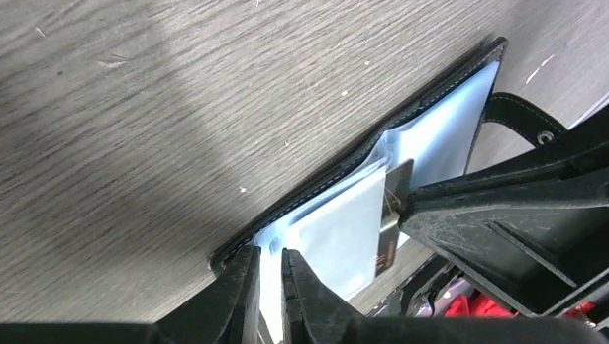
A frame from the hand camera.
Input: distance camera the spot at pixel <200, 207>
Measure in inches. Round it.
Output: 5 inches.
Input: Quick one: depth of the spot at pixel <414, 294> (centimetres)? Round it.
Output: 36 centimetres.
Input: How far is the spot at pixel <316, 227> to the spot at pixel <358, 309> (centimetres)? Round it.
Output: 16 centimetres.
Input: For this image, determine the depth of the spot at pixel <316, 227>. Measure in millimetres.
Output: 162 millimetres.
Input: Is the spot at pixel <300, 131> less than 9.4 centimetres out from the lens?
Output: No.
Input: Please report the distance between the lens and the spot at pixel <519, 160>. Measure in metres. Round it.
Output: 0.20 metres.
